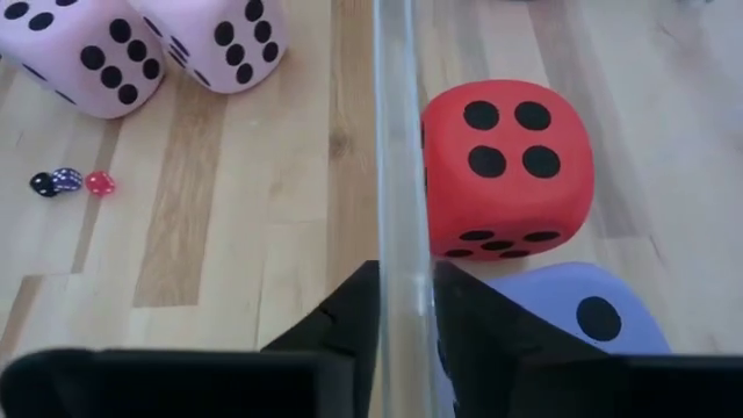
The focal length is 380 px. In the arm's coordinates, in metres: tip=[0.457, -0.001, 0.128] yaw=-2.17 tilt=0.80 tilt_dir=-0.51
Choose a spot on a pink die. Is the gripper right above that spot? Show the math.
Pink die: at (223, 35)
Where the gripper would land: (408, 335)
Gap right in the picture ~ -0.122 m
Gap up in the picture ~ 0.193 m
Picture right, in the arm's axes = (cos(yaw), sin(yaw)) = (cos(-2.17), sin(-2.17)) = (-0.564, -0.826)
Picture up, in the arm's axes = (-sin(yaw), cos(yaw)) = (0.826, -0.564)
Move = gap right * picture right + gap up * picture up = -0.122 * (-0.564, -0.826) + 0.193 * (0.826, -0.564) = (0.228, -0.008) m
Target = tip + move = (0.457, -0.001) + (0.228, -0.008) = (0.685, -0.009) m
Distance to move = sqrt(0.228**2 + (-0.008)**2) = 0.228 m
Lined up (within 0.02 m)? 0.228 >= 0.02, so no
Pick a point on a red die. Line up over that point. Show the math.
Red die: at (506, 144)
Where the gripper would land: (408, 335)
Gap right in the picture ~ 0.050 m
Gap up in the picture ~ 0.076 m
Picture right, in the arm's axes = (cos(yaw), sin(yaw)) = (cos(-2.17), sin(-2.17)) = (-0.564, -0.826)
Picture up, in the arm's axes = (-sin(yaw), cos(yaw)) = (0.826, -0.564)
Move = gap right * picture right + gap up * picture up = 0.050 * (-0.564, -0.826) + 0.076 * (0.826, -0.564) = (0.035, -0.084) m
Target = tip + move = (0.457, -0.001) + (0.035, -0.084) = (0.492, -0.085) m
Distance to move = sqrt(0.035**2 + (-0.084)**2) = 0.091 m
Already lined up (within 0.02 m)? 0.091 >= 0.02, so no
